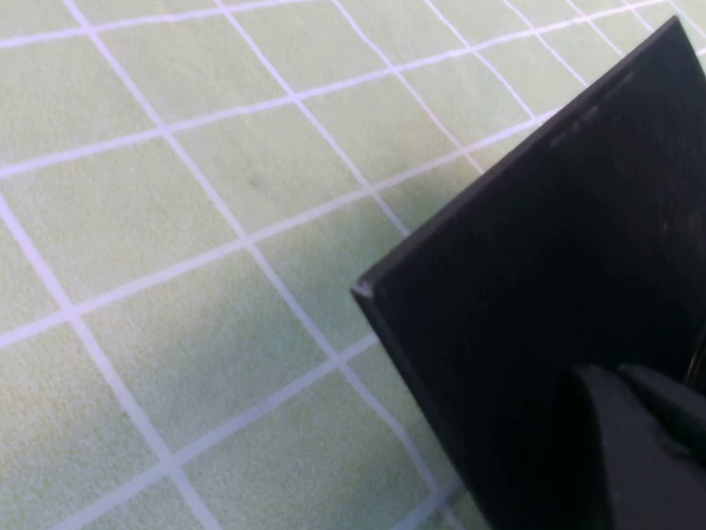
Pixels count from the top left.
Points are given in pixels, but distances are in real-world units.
- distance from the point at (42, 511) to the point at (105, 391): 26 millimetres.
- the point at (42, 511) z distance from camera: 125 millimetres.
- range to the point at (516, 63): 284 millimetres.
- farther from lens, the point at (169, 118) or the point at (101, 359): The point at (169, 118).
- viewer distance to the point at (105, 391): 142 millimetres.
- the point at (169, 118) to the point at (516, 63) straight line: 156 millimetres.
- Euclidean the point at (101, 359)–the point at (282, 396): 40 millimetres.
- distance camera to the point at (282, 396): 157 millimetres.
